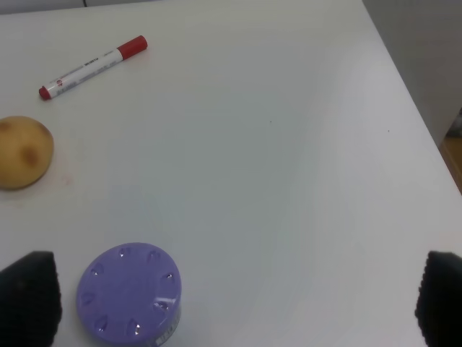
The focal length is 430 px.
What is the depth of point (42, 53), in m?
0.567
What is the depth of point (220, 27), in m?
0.593
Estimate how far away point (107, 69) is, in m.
0.545
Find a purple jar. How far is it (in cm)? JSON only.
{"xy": [131, 293], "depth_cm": 32.0}
